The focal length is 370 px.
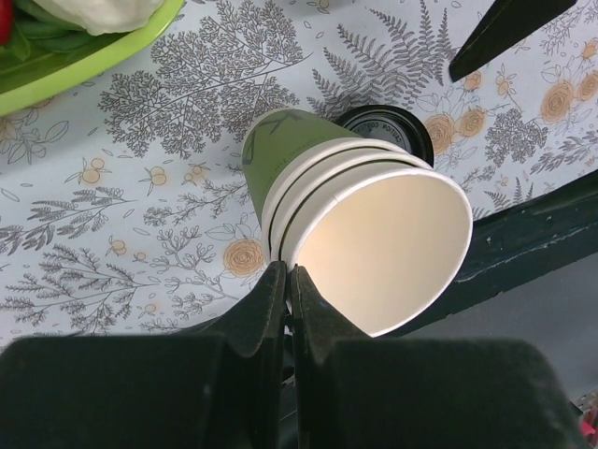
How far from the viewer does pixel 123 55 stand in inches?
7.02

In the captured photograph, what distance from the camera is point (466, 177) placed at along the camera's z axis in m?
0.384

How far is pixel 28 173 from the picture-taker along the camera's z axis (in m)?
0.258

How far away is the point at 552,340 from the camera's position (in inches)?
23.28

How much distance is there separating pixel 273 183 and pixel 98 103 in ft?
0.536

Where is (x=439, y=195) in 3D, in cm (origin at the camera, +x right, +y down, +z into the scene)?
(6.4, -1.4, 15.7)

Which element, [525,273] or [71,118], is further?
[525,273]

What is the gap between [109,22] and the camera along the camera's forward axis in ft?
0.520

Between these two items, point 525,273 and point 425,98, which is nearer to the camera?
point 425,98

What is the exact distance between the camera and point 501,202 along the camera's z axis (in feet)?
1.359

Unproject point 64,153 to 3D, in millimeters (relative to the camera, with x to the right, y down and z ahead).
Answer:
(-162, -53, 260)

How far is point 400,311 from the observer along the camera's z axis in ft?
0.587

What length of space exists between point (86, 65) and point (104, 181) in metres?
0.118

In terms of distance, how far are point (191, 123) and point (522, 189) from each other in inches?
14.58

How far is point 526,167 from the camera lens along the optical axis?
405 mm

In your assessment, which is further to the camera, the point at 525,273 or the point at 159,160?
the point at 525,273

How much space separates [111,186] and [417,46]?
0.273 metres
